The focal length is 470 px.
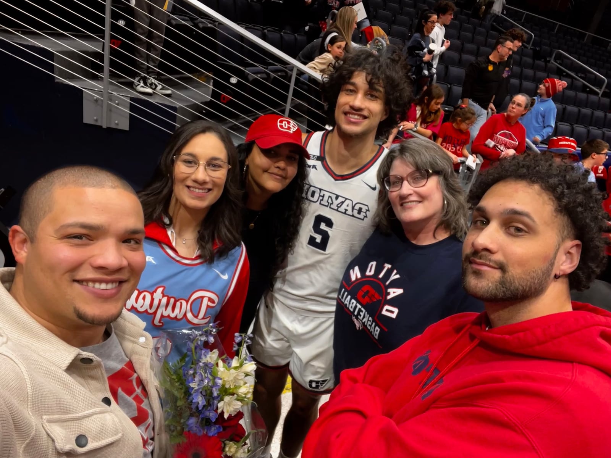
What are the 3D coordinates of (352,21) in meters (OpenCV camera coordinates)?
(0.42, -1.86, 4.19)

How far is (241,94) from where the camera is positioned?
4.18 m

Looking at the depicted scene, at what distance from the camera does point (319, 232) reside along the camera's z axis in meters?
2.18

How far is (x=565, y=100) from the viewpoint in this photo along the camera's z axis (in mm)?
10633

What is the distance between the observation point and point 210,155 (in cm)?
179

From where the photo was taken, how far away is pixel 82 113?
328 centimetres

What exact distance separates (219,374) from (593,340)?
2.88 ft

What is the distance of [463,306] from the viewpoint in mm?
1589

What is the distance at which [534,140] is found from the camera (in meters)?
6.55

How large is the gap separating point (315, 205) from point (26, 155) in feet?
8.18

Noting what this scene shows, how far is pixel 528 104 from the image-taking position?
16.3 feet

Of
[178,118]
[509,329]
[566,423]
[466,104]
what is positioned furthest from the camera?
[466,104]

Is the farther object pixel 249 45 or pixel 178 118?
pixel 249 45

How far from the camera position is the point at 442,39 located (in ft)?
20.5

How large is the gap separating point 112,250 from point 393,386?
805mm

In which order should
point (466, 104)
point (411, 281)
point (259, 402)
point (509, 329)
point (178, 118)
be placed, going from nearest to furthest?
point (509, 329), point (411, 281), point (259, 402), point (178, 118), point (466, 104)

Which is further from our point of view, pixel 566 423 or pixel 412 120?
pixel 412 120

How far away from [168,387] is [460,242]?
1.13m

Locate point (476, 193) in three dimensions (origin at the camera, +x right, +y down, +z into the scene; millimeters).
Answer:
(519, -108, 1417)

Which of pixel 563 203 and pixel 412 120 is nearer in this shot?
pixel 563 203

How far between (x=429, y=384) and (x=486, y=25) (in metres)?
13.0

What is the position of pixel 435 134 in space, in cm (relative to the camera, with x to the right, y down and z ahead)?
(140, -101, 503)

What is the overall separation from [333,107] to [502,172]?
4.97 ft
